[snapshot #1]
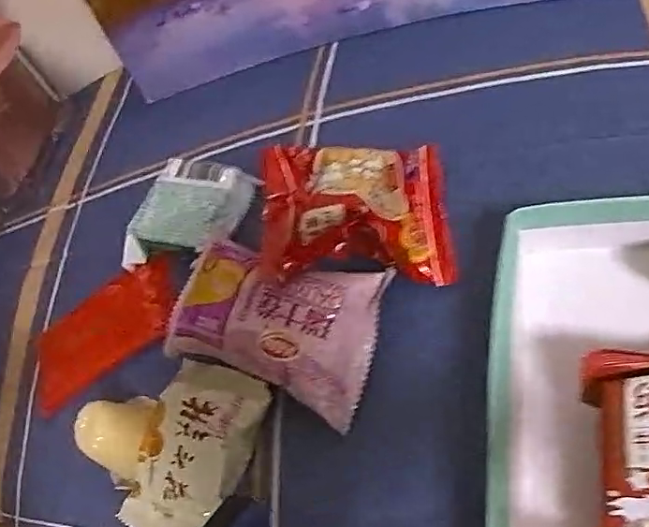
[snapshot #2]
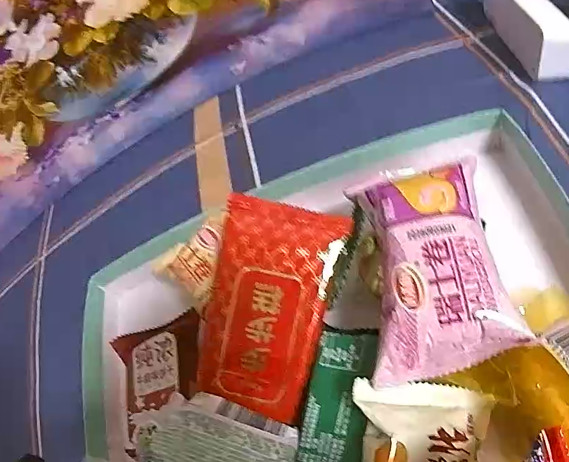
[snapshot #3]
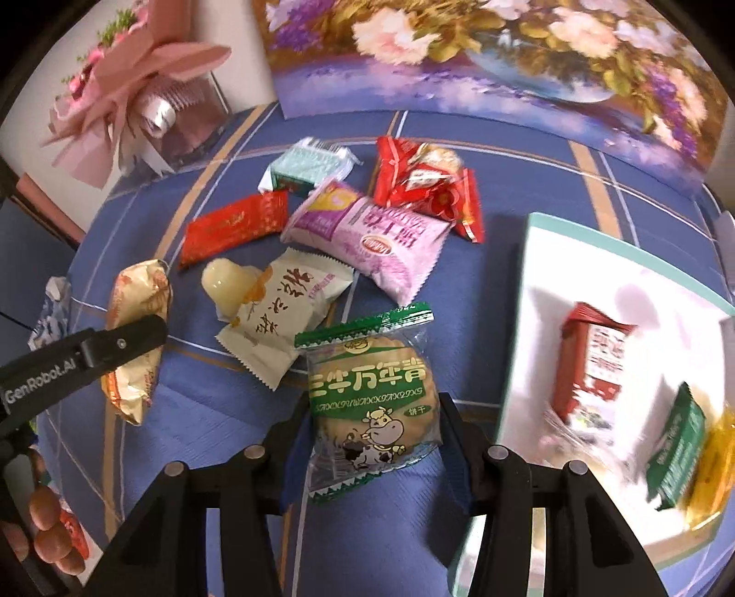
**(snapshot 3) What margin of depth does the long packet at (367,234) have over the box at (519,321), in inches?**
1.1 inches

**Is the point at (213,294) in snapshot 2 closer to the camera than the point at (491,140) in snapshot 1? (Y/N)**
Y

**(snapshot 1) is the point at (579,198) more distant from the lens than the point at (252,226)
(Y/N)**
N

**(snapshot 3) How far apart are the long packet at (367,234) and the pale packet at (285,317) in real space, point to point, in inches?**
2.8 inches

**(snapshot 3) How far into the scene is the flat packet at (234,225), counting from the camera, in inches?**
8.6 inches

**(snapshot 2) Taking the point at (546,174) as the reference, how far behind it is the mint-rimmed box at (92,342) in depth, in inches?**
2.8 inches

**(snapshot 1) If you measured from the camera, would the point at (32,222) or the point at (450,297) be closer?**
the point at (450,297)

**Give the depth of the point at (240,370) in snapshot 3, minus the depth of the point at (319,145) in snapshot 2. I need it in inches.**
-5.1 inches

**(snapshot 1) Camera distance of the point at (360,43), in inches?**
13.9 inches

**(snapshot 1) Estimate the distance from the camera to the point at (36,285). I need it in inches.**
15.6 inches

